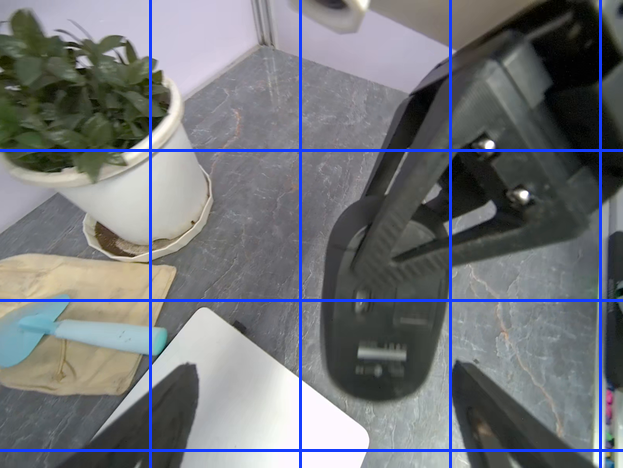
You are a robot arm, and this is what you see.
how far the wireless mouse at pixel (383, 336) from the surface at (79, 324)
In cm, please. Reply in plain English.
A string stretched from the wireless mouse at pixel (383, 336) to the surface at (79, 324) would measure 31.7 centimeters.
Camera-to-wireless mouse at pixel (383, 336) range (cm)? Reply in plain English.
The camera depth at the wireless mouse at pixel (383, 336) is 10.8 centimeters.
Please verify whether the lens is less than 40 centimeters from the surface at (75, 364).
Yes.
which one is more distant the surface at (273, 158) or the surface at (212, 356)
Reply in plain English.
Of the surface at (273, 158) and the surface at (212, 356), the more remote from the camera is the surface at (273, 158).
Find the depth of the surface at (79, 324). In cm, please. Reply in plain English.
In this image, the depth of the surface at (79, 324) is roughly 27.5 centimeters.
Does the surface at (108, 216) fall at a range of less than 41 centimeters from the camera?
Yes.
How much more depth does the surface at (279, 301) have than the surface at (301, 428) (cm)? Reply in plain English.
The surface at (279, 301) is farther from the camera than the surface at (301, 428) by 7.2 centimeters.
